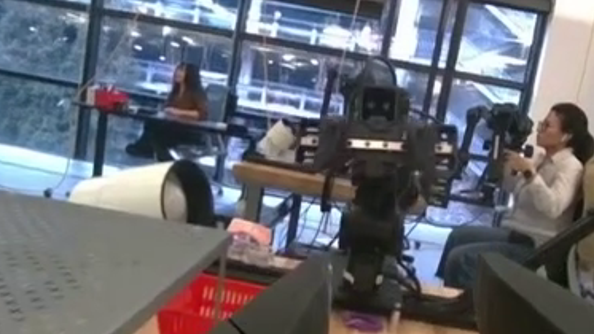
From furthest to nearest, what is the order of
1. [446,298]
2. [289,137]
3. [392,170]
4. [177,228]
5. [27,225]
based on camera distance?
[289,137] → [446,298] → [392,170] → [177,228] → [27,225]

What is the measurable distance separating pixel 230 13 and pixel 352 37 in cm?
98.1

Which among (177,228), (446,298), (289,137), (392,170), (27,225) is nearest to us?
(27,225)

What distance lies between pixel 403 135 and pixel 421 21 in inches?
146.41

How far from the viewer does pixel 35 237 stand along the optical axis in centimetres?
37.3

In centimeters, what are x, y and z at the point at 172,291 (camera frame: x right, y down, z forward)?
(-7.7, 7.9, 33.2)

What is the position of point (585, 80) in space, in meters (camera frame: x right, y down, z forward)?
(2.232, -0.676, 3.766)

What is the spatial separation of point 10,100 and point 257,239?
177.51 inches

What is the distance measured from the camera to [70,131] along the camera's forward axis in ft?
14.793

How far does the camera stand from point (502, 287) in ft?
0.278

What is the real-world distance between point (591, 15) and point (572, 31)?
0.183m

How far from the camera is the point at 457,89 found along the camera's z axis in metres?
4.092

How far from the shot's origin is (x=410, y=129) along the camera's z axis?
0.569 m

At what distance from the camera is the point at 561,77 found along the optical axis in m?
3.815

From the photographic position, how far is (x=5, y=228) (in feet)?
1.271

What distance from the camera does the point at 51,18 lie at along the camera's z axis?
452.4 centimetres

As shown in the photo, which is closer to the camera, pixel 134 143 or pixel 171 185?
pixel 171 185

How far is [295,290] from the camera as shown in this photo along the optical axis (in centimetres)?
8.5

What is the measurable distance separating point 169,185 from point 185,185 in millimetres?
37

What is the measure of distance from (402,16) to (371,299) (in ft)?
12.034

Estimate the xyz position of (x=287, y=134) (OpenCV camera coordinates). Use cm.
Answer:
(-3.5, -14.4, 234.8)

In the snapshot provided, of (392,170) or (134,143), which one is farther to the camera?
(134,143)

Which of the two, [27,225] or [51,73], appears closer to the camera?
[27,225]
